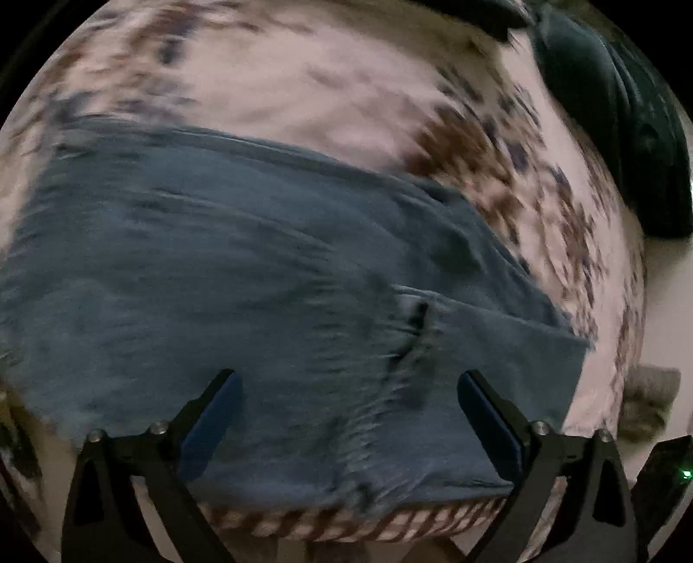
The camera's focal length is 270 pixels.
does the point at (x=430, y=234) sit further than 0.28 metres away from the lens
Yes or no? no
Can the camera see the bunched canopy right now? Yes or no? no
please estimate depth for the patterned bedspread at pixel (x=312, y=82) 0.159 metres
